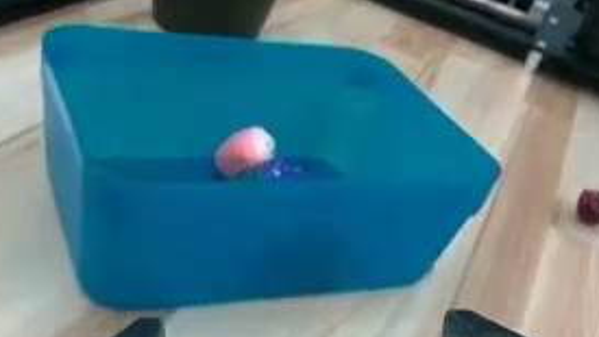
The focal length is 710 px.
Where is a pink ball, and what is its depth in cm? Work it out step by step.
Position in the image: (245, 151)
Endpoints: (217, 162), (270, 138)
Size in the image = sqrt((270 - 217)**2 + (162 - 138)**2) = 58 px
Real size ~ 3.0 cm
Depth = focal length * real size / size in the image = 710 * 3.0 / 58 = 36.7 cm
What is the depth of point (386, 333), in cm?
31.5
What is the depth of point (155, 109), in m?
0.356
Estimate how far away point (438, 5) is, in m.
0.714
